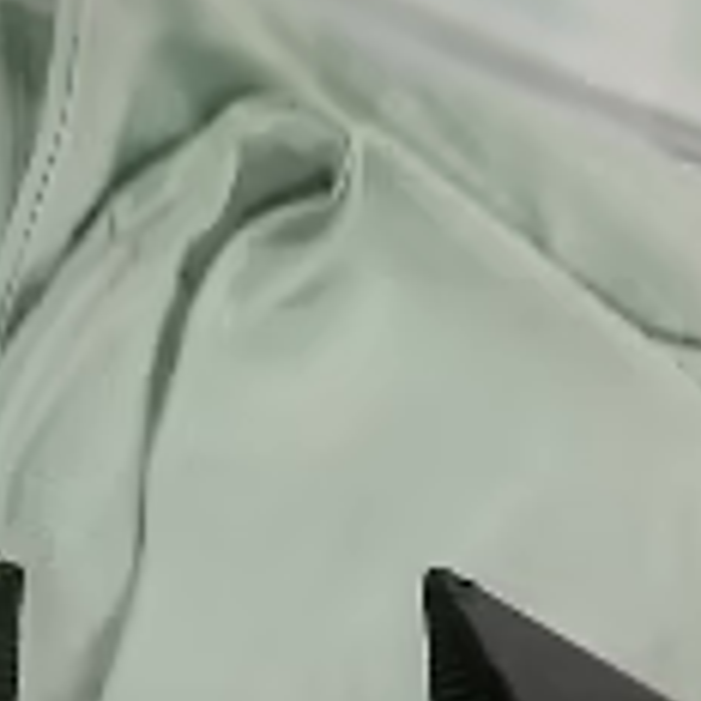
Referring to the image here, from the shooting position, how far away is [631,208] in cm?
39.6

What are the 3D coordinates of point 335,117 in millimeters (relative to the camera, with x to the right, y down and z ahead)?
(-4, -54, 340)

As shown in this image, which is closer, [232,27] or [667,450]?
[232,27]

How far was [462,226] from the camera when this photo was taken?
0.366 meters

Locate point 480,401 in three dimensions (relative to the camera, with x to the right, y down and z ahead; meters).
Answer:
(0.033, 0.013, 0.379)

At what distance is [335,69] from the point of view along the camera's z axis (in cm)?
33.8

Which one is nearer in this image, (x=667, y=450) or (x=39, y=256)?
(x=39, y=256)

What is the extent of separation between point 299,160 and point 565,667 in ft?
0.807

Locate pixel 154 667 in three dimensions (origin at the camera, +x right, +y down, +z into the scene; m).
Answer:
(-0.046, 0.075, 0.340)

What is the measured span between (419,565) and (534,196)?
99 mm

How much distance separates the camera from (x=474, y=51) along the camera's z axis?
359 mm

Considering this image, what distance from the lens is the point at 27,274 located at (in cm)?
30.6

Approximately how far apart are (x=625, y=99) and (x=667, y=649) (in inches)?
6.38

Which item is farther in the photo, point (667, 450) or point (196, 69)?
point (667, 450)

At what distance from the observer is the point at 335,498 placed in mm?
360

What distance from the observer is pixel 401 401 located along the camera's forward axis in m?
0.366

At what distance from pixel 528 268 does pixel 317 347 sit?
2.57 inches

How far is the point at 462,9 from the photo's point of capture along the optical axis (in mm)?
355

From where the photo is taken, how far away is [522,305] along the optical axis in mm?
381

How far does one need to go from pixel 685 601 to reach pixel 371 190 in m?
0.169

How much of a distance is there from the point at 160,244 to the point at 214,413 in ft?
0.140
